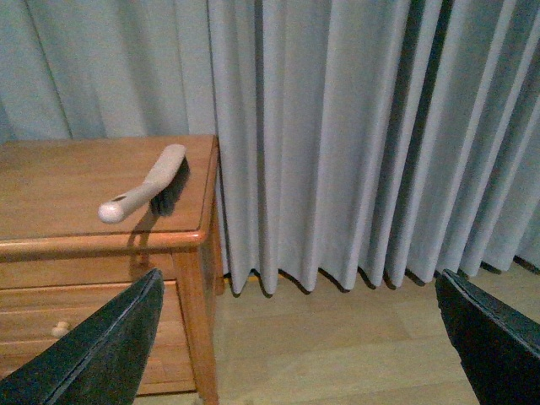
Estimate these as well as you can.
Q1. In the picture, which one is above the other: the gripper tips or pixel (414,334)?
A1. the gripper tips

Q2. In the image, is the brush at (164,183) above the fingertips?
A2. yes

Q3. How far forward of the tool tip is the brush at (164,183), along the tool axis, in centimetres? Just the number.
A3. 34.7

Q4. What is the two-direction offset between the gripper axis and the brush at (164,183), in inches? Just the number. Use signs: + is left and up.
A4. [+6.2, -5.4]

